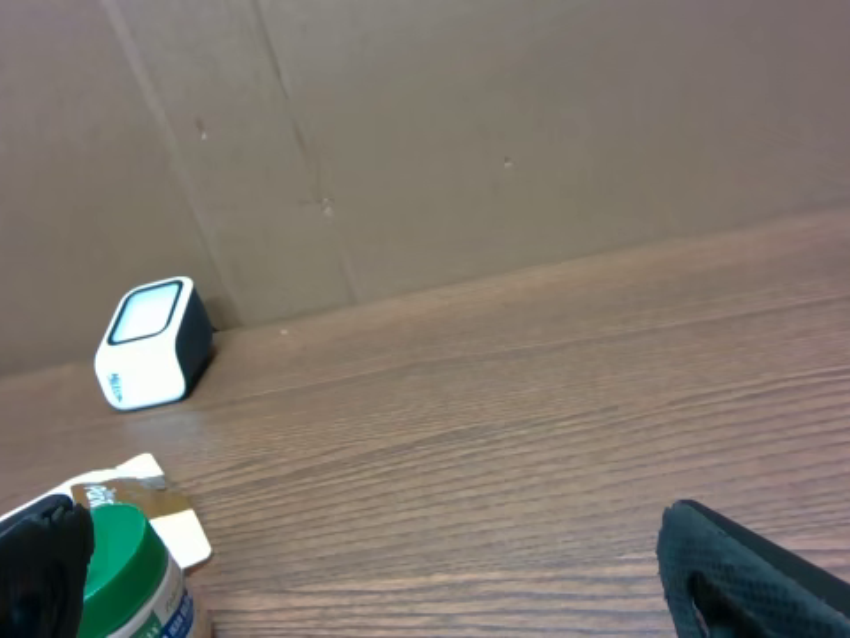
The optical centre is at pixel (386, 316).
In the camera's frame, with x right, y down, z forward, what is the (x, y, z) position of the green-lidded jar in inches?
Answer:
[-4.4, 4.9, 10.0]
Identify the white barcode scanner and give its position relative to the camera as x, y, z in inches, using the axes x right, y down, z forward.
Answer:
[-8.8, 1.3, 21.5]
